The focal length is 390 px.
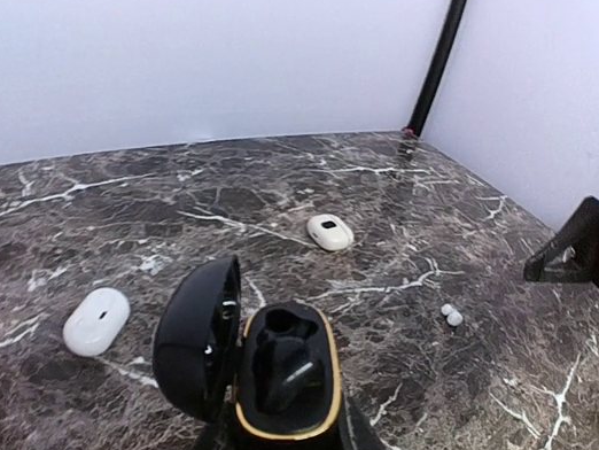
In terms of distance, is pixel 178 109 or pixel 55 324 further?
pixel 178 109

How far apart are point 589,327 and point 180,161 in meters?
0.64

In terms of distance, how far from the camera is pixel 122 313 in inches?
11.26

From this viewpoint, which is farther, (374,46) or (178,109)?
(374,46)

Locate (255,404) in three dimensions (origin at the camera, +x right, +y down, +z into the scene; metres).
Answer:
(-0.008, 0.035, 0.072)

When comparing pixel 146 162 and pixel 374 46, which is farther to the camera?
pixel 374 46

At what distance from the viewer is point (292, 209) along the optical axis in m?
0.50

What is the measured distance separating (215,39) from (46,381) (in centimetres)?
50.6

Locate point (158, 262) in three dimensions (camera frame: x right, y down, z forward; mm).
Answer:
(-137, 37, 369)

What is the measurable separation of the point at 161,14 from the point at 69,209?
293mm

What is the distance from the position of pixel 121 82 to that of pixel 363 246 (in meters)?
0.40

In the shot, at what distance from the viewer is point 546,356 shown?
0.38m

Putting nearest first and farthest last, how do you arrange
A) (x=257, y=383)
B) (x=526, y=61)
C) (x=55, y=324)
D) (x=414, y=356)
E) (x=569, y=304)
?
(x=257, y=383) → (x=55, y=324) → (x=414, y=356) → (x=569, y=304) → (x=526, y=61)

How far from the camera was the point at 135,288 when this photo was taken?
13.09 inches

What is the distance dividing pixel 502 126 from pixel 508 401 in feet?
2.19

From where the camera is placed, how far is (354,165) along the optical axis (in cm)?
66.7

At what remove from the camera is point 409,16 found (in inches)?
29.31

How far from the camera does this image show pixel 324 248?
44.6 cm

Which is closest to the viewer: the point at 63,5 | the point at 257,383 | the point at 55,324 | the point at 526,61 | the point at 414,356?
the point at 257,383

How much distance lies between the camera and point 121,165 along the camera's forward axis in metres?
0.49

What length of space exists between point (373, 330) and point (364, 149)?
17.71 inches

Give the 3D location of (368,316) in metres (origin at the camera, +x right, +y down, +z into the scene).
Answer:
(0.069, 0.091, 0.381)

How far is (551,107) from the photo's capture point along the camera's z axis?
69.3cm
